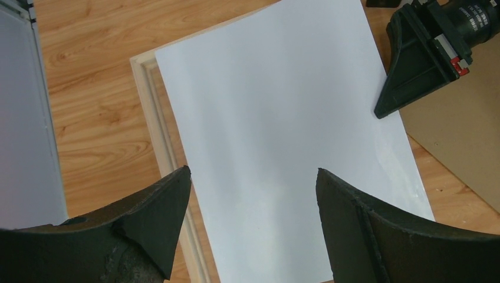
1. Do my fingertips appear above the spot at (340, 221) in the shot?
Yes.
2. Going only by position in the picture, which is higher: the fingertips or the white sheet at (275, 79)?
The white sheet at (275, 79) is higher in the picture.
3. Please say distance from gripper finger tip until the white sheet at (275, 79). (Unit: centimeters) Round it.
Distance is 27 cm.
